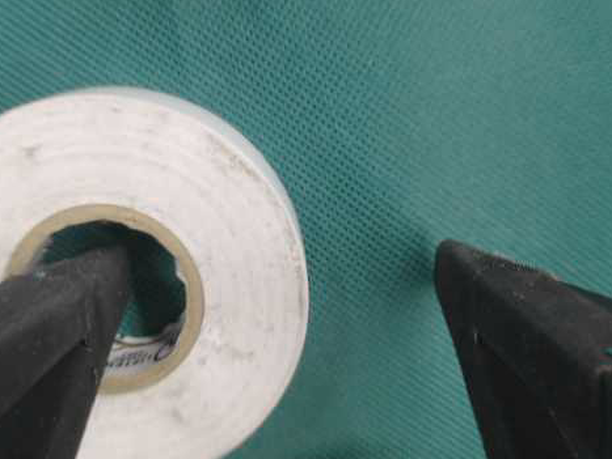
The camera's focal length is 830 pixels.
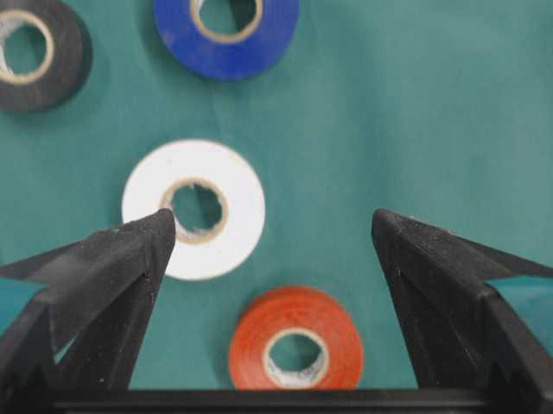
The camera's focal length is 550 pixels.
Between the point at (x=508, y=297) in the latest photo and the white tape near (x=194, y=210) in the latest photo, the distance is 0.238m.
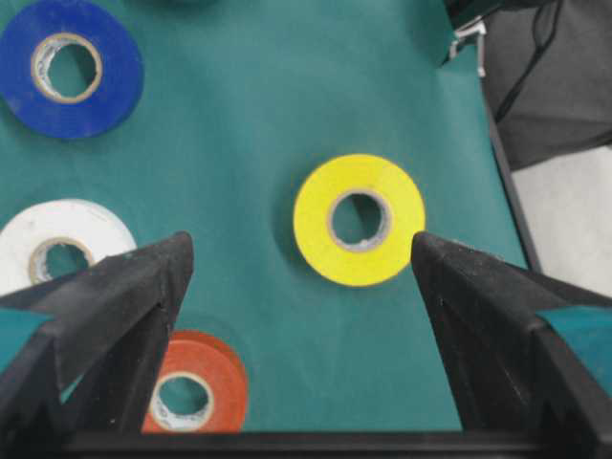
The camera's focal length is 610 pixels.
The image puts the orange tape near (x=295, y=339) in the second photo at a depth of 0.324m.
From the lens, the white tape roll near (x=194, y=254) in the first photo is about 0.153m away.
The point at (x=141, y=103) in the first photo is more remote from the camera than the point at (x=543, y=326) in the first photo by 0.032m.
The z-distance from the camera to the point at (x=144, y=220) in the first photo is 0.151m.
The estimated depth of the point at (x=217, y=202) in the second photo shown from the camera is 0.317m.
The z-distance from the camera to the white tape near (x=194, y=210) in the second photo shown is 0.317m.
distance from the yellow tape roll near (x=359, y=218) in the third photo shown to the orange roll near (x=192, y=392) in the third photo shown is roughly 0.145m
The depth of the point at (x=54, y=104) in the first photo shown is 0.146m.
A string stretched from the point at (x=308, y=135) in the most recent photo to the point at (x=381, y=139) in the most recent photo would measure 0.043m.
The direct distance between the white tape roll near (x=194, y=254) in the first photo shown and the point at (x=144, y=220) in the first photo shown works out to 0.011m.
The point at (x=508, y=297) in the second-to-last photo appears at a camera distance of 0.095m.
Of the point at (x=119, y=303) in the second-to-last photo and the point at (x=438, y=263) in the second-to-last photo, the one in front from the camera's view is the point at (x=438, y=263) in the second-to-last photo.
